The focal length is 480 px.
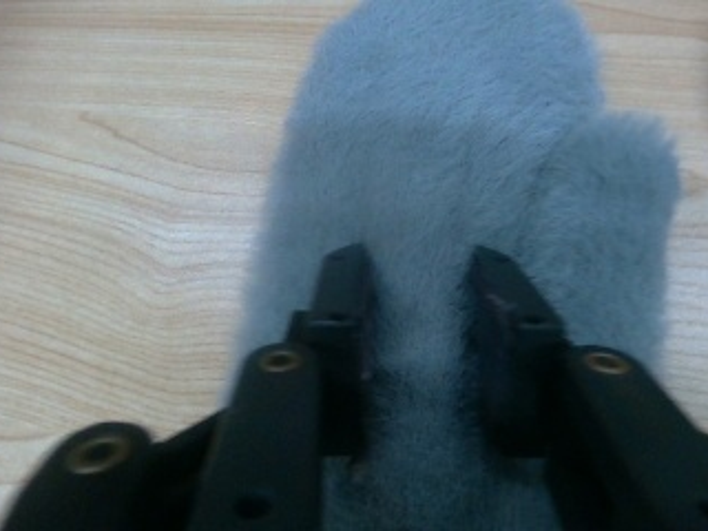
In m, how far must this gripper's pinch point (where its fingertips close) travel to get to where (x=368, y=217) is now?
0.020

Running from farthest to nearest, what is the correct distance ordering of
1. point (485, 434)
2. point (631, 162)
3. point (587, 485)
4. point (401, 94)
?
point (401, 94), point (631, 162), point (485, 434), point (587, 485)

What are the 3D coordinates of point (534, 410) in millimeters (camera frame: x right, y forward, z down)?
(29, 77, 23)

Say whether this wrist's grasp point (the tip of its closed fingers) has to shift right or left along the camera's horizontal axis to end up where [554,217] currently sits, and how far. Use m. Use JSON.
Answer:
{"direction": "right", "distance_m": 0.032}

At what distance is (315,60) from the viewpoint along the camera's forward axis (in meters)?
0.144

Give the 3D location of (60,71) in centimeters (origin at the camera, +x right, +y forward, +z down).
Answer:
(-10.2, 17.0, -6.8)

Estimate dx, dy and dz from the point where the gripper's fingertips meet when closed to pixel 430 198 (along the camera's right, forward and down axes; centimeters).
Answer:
(0.6, 0.2, -2.2)

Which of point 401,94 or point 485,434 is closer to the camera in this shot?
point 485,434

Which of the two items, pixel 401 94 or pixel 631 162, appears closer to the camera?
pixel 631 162

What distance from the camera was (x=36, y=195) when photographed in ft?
0.497

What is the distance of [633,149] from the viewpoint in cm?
11.1

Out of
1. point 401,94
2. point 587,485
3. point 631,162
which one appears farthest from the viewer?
point 401,94

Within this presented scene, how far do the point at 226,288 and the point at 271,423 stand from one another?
0.259ft

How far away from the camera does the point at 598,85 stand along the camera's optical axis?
0.418 feet

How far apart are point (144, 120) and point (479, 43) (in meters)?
0.107

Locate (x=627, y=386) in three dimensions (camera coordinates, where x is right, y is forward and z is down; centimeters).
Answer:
(3.7, 6.4, 1.6)

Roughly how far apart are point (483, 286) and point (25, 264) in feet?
0.434

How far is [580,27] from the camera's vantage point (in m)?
0.136

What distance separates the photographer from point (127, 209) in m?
0.146

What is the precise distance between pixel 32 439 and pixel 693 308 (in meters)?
0.170

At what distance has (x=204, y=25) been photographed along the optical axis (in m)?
0.170

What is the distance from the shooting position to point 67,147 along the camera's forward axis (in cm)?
15.7

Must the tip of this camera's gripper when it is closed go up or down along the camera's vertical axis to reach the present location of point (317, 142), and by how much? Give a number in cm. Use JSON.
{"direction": "up", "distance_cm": 3.9}

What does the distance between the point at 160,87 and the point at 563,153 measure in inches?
5.08

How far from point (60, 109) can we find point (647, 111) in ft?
0.611

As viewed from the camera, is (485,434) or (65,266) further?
(65,266)

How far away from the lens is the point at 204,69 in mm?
163
